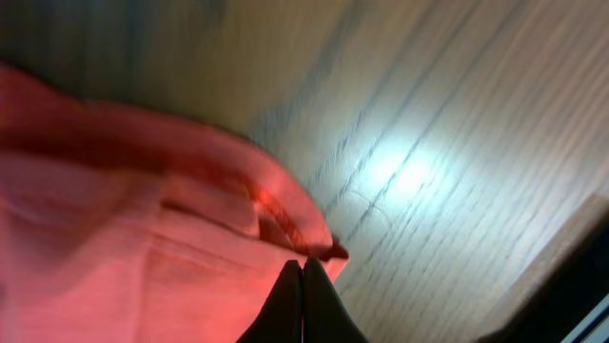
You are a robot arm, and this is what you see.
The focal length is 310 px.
the red fabric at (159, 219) distance from fingertips	2.4 inches
